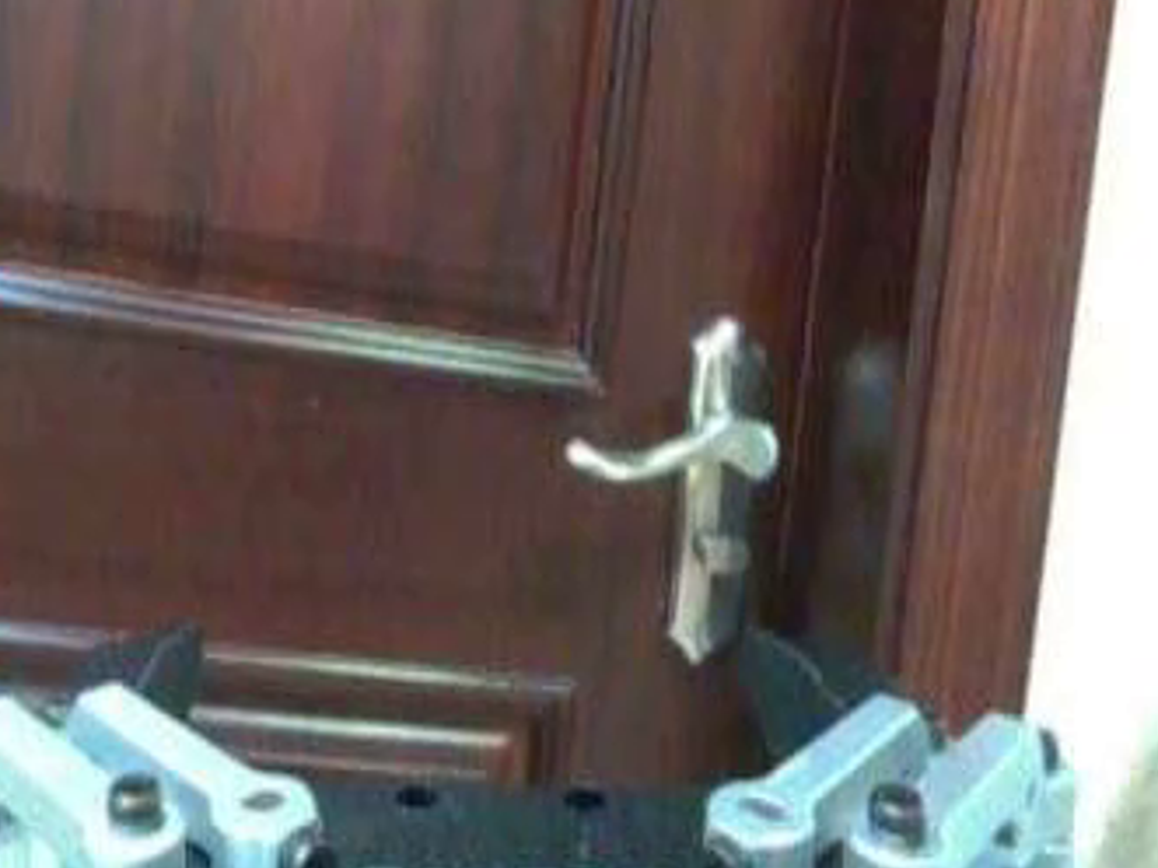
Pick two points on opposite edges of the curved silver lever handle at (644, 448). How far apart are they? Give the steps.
Actual span ≈ 11.7 cm
Edges: (568, 448), (778, 448)
Span in the image = 778 − 568 = 210 px
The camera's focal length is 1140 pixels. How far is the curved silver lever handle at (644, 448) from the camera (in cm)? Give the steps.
Distance from the camera = focal length × actual span / span in the image = 1140 × 11.7 / 210 = 63.5 cm
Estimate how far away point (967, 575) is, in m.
0.56
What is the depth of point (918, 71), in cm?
59.2
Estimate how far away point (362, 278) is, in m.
0.63
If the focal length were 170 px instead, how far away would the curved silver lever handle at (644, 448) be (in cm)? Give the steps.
Distance from the camera = focal length × actual span / span in the image = 170 × 11.7 / 210 = 9.5 cm
